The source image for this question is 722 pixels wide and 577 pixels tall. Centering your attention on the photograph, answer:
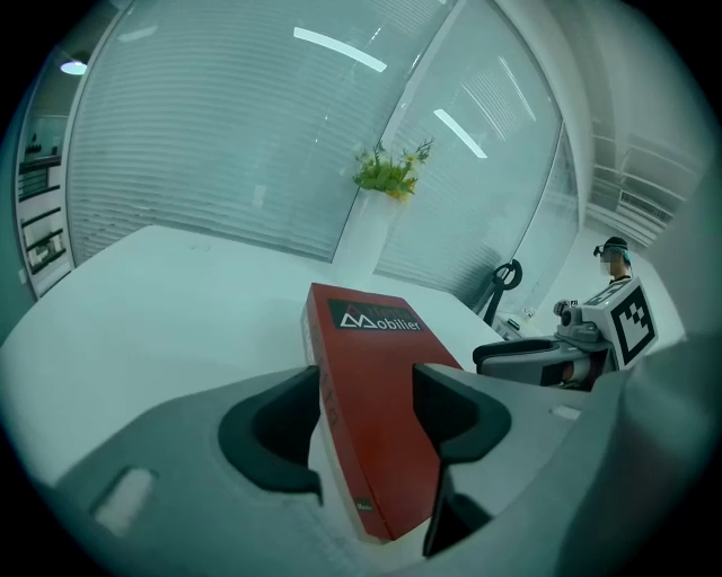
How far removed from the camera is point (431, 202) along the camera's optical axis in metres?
0.558

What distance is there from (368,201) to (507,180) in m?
0.782

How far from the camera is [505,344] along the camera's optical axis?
171 millimetres

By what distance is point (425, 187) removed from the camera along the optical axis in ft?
1.711

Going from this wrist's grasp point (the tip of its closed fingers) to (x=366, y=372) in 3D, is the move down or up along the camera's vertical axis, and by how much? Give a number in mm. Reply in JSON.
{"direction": "down", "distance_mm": 30}

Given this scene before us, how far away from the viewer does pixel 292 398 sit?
0.201ft

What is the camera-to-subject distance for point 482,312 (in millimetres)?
1039

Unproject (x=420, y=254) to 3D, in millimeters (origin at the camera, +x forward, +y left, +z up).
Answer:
(664, -233, 127)

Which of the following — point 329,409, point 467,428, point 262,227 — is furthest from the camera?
point 262,227

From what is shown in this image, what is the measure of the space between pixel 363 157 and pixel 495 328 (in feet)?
5.025

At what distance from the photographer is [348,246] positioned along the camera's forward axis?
1.297ft

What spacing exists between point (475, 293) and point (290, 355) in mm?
1099

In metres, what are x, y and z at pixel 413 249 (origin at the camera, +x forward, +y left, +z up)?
(0.641, -0.198, 0.140)

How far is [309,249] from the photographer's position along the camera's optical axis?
0.503 meters

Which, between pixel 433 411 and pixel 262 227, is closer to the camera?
pixel 433 411

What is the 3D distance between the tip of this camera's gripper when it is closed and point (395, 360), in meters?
0.079

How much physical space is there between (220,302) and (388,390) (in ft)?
0.895

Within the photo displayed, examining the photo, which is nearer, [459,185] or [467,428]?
[467,428]

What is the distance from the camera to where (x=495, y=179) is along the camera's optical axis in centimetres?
57.3

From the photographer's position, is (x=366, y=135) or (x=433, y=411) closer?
(x=433, y=411)

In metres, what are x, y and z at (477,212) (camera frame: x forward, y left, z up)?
(0.643, -0.513, 0.326)

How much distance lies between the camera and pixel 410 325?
0.791ft

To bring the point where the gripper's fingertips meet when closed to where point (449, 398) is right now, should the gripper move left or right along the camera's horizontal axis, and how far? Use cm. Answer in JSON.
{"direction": "right", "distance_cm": 2.6}

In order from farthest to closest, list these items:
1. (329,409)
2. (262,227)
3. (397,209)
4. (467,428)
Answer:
(262,227) → (397,209) → (329,409) → (467,428)

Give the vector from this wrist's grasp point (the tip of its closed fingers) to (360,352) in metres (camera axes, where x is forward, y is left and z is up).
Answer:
(0.060, 0.010, -0.016)

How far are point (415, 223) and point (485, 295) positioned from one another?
82.0cm

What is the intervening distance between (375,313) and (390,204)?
0.798ft
